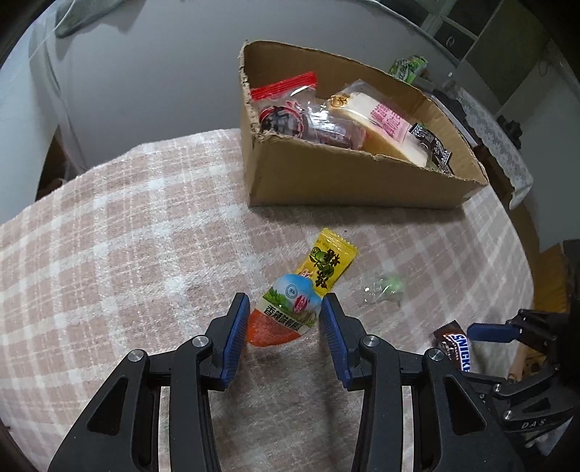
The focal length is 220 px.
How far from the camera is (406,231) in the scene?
0.180 meters

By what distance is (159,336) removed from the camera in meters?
0.103

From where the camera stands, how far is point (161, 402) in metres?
0.087

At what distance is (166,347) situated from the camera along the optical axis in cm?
10.2

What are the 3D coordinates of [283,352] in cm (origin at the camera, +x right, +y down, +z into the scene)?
(-0.2, 6.4, 11.8)

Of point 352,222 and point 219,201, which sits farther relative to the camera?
point 352,222

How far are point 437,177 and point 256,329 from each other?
0.159 meters

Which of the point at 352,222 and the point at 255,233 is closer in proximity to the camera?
the point at 255,233

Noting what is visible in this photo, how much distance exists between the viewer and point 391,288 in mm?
140

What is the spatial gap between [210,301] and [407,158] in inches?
7.35

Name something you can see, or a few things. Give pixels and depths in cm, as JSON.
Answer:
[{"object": "pink plaid cloth", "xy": [127, 236], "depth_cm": 11.8}, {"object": "green packet", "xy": [407, 67], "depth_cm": 54.6}, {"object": "cardboard box", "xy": [326, 181], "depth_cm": 12.8}, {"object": "yellow candy pack", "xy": [326, 261], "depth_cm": 13.9}, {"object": "green wrapped candy", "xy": [386, 286], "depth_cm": 14.4}]

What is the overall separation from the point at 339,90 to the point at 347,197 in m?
0.166

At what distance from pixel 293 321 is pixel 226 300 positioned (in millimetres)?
40

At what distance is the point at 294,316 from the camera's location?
11.4cm

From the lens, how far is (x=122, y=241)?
116mm

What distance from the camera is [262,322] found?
0.113 meters

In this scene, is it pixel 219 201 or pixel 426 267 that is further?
pixel 426 267

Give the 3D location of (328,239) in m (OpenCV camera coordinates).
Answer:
(0.029, -0.001, 0.150)
